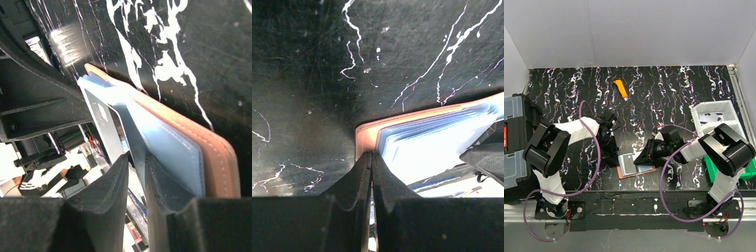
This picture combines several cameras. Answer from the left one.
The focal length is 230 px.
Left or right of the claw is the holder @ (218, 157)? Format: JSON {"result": "right"}
